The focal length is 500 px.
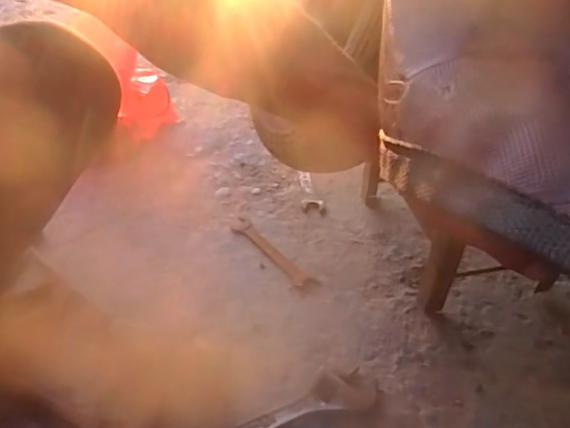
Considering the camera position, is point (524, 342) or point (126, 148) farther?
point (126, 148)

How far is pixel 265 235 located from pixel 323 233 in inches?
3.79

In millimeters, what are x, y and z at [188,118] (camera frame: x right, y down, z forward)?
(-213, -206, 1113)

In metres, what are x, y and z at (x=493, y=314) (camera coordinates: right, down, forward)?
(0.297, 0.145, 0.705)

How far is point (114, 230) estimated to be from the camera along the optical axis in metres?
0.828

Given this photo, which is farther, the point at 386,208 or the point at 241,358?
the point at 386,208

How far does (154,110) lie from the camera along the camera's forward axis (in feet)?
3.378

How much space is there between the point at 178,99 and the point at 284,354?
2.378ft

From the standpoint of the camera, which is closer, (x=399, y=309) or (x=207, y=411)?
(x=207, y=411)

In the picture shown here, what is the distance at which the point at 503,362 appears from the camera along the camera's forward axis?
64.3 centimetres

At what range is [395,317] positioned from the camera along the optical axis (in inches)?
27.43

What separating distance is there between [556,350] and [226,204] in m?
0.556

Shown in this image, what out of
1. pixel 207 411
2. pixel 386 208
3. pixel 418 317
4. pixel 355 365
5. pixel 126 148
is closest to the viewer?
pixel 207 411

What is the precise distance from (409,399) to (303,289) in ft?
0.707

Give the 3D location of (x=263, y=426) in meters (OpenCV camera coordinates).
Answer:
(-0.024, 0.241, 0.544)

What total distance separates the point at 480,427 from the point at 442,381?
0.070 metres

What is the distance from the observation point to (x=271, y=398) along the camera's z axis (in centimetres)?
57.4

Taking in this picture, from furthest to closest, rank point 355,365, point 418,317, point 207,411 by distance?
1. point 418,317
2. point 355,365
3. point 207,411

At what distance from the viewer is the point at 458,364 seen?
2.097ft

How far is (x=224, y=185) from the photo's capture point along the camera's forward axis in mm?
926

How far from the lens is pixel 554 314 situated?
0.709 m

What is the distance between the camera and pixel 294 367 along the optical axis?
0.614m

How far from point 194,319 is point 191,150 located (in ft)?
1.448
